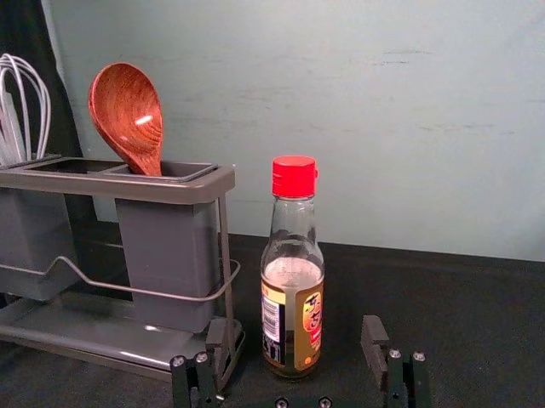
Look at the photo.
The Euclidean distance from the wooden spoon located at <123, 98> to the cap located at <294, 172> measures 14.0 cm.
A gripper closing on the cap needs an opening of about 2.8 cm.
When the wooden spoon and the cap are compared by camera distance, the farther is the wooden spoon.
